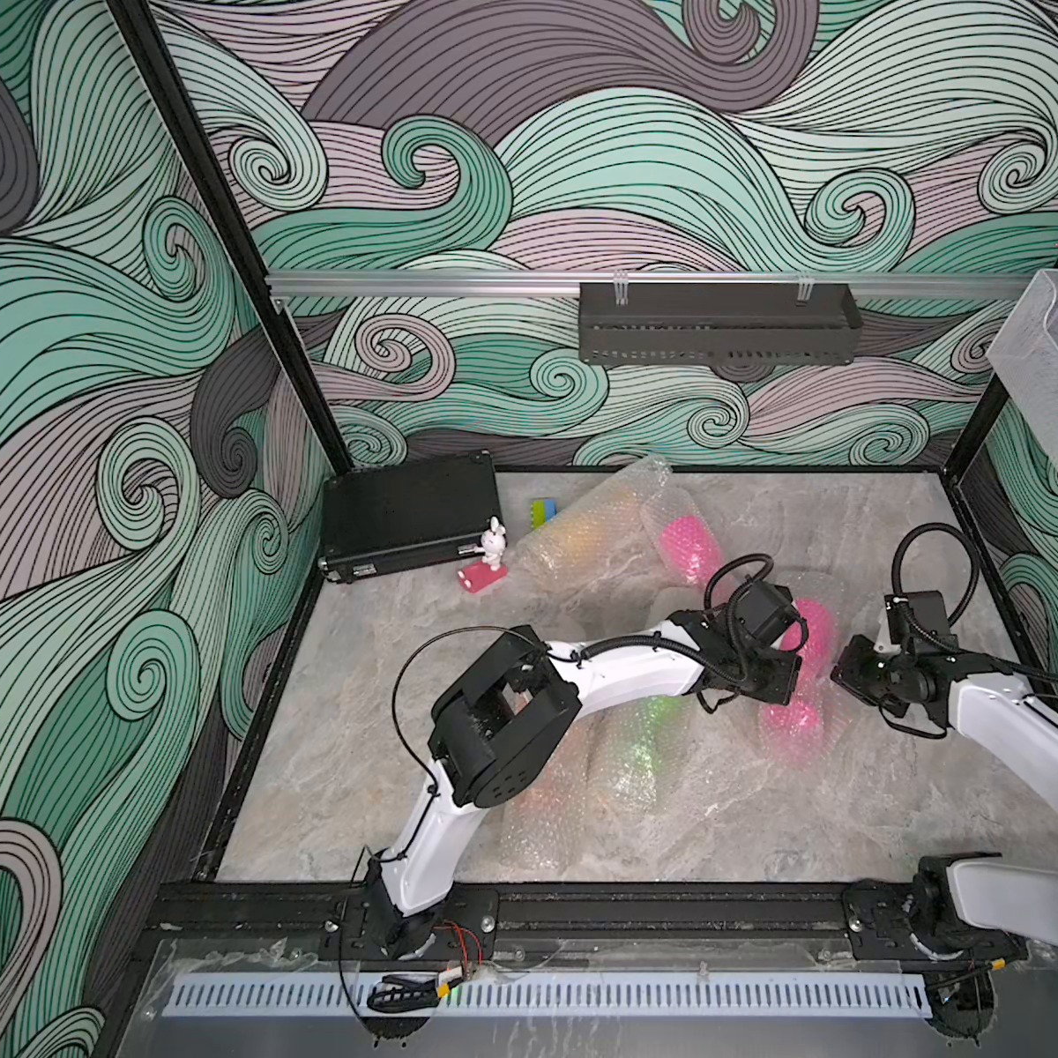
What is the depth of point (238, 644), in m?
0.941
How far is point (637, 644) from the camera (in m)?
0.603
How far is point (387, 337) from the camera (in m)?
1.061
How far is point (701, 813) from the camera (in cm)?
83.6
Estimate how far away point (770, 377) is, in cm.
113.3
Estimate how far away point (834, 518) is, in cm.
115.7
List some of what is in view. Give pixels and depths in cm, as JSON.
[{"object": "white slotted cable duct", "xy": [894, 994], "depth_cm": 70.8}, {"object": "white bunny phone stand", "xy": [495, 542], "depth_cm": 102.9}, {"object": "black front base rail", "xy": [877, 911], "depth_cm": 74.7}, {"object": "green toy brick", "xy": [540, 512], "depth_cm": 116.4}, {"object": "black ribbed case", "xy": [443, 504], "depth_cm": 119.6}]
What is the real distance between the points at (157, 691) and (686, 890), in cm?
68.5
